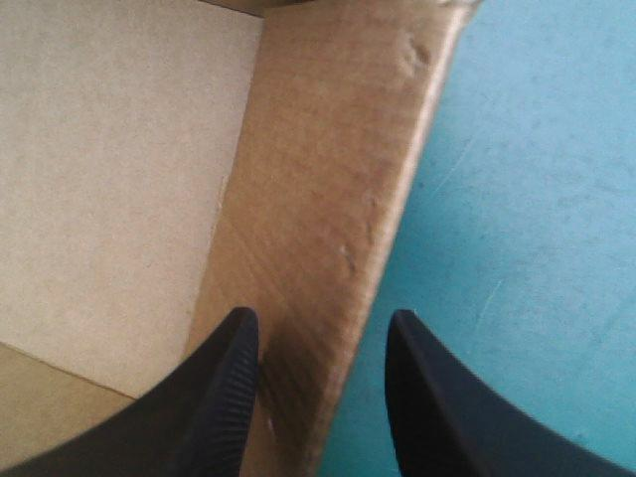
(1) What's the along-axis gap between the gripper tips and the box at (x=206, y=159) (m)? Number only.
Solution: 0.096
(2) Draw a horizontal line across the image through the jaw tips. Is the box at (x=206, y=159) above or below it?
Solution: above
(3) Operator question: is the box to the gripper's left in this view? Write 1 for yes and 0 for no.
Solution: 1
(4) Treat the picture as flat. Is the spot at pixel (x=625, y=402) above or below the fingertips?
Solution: below
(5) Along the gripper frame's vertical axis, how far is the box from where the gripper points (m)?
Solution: 0.023 up
